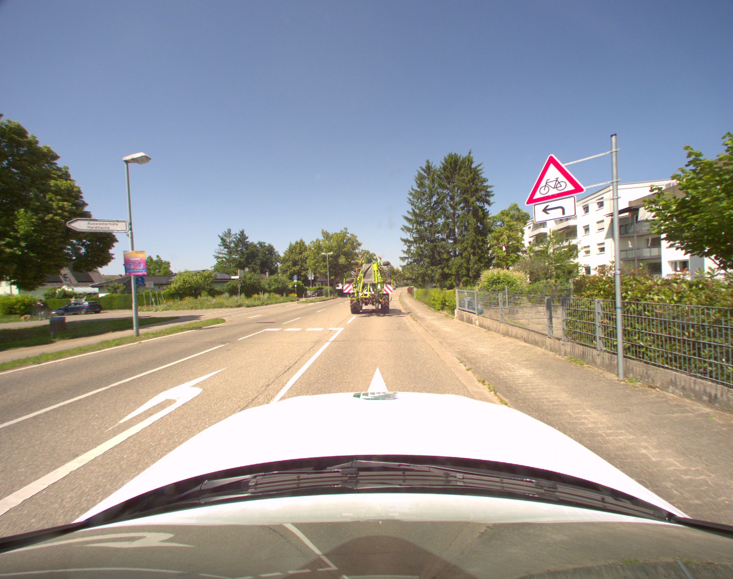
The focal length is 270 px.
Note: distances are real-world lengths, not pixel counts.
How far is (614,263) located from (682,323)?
1.34 metres

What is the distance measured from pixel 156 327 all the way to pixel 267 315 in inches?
208

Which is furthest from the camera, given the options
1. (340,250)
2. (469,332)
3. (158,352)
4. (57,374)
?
(340,250)

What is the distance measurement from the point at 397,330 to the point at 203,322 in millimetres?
9922

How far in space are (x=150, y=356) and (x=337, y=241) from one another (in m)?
37.4

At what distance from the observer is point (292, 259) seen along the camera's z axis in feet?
190

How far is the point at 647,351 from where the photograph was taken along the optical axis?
12.5 feet

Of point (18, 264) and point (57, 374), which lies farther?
point (18, 264)

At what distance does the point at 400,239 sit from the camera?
39754 millimetres

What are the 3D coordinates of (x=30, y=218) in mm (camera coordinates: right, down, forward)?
(-13595, -2717, 10915)

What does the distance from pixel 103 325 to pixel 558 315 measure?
21.0m

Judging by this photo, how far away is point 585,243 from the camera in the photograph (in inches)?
1483

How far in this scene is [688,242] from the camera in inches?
157

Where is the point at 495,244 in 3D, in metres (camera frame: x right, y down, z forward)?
(19.99, -6.96, 44.31)

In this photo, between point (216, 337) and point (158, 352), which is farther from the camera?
point (216, 337)

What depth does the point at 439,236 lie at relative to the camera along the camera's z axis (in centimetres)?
3879

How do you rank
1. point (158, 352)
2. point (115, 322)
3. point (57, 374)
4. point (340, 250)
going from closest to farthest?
1. point (57, 374)
2. point (158, 352)
3. point (115, 322)
4. point (340, 250)

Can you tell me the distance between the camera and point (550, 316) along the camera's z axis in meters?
5.81

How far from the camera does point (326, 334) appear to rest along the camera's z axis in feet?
30.5

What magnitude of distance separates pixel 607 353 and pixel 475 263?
31579 millimetres

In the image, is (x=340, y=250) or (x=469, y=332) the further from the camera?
(x=340, y=250)

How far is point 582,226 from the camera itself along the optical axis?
38213 millimetres

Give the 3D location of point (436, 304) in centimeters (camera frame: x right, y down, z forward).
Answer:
(377, 96, 1589)
